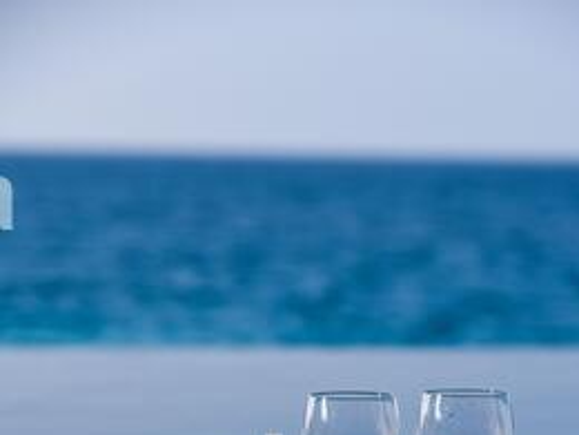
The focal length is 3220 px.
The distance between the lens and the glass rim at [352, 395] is 1.93 m.
